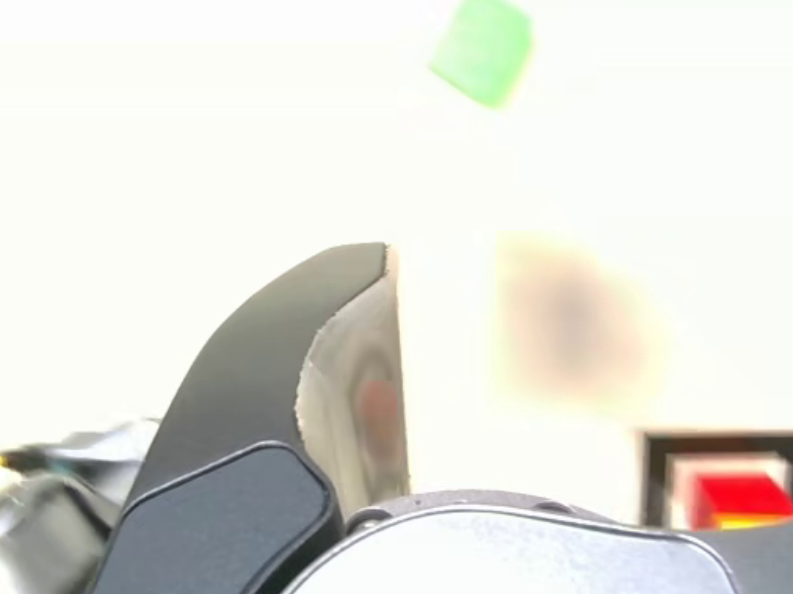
How wide is the green cube, for grasping purposes (centimetres)?
Around 4.0 cm across.
Along the viewing direction, how far away is the green cube (centimetres)?
I'd estimate 29.9 cm.
